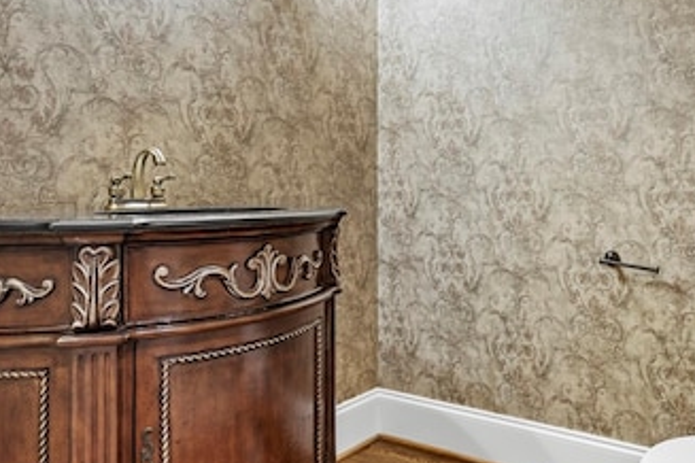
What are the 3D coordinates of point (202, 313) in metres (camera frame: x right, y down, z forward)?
(-0.27, 0.15, 1.35)

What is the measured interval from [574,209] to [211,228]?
127cm

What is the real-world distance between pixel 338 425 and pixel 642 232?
4.20 ft

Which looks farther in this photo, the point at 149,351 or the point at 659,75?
the point at 659,75

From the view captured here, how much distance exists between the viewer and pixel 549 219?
6.99ft

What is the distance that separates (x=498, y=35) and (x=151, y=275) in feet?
4.88

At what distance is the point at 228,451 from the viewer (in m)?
1.41

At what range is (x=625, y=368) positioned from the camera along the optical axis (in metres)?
2.01

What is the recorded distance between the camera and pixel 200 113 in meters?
1.98

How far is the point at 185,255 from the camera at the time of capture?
1.31 metres

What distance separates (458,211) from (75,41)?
52.4 inches

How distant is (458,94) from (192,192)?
994mm

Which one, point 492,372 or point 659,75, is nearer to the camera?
point 659,75

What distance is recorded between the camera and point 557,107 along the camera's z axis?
6.78 ft

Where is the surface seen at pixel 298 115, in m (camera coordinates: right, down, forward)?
(-0.16, -0.41, 2.25)

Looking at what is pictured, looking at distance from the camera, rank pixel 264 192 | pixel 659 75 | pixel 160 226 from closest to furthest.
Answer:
pixel 160 226 < pixel 659 75 < pixel 264 192

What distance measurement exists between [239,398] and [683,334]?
52.3 inches

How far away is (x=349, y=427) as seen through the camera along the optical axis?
2.51 m

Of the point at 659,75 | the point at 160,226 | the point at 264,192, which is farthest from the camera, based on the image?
the point at 264,192

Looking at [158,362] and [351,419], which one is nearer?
[158,362]

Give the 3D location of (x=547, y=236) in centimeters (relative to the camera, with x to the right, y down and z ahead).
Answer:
(70, 2, 214)

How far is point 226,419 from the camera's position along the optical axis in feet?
4.60

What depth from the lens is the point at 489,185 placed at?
2267 millimetres
